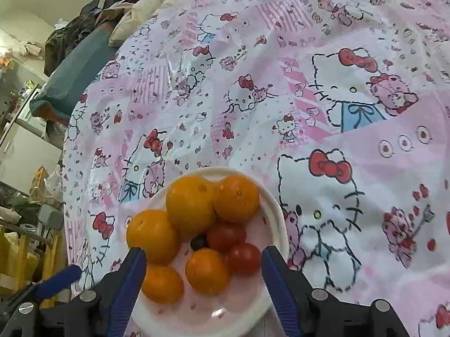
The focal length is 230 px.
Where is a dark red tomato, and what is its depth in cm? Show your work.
Position in the image: (244, 256)
Endpoints: (243, 274), (245, 242)
Size in the image = sqrt((245 - 243)**2 + (274 - 242)**2) = 32 px
Actual size ~ 2.8 cm
Distance = focal length * actual size / size in the image = 230 * 2.8 / 32 = 20.1 cm
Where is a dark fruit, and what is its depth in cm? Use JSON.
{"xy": [199, 241], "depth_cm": 23.0}
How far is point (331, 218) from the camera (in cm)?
16.9
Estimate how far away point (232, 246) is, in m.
0.21
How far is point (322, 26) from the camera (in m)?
0.24
